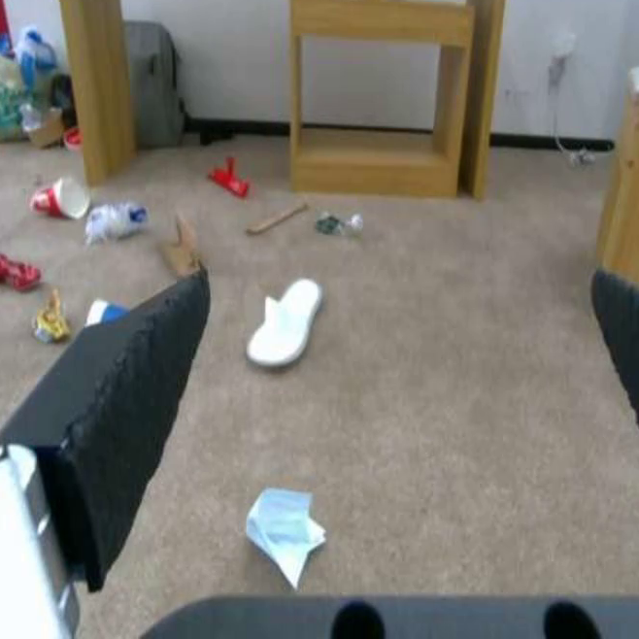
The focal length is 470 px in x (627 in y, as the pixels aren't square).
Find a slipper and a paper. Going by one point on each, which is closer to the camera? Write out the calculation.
Slipper: at (277, 344), depth ≈ 91.5 cm
Paper: at (281, 528), depth ≈ 59.1 cm
Depths: 59.1 < 91.5
Closer: paper
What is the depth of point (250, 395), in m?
0.85
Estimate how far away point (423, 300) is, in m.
1.13
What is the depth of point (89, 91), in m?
1.53
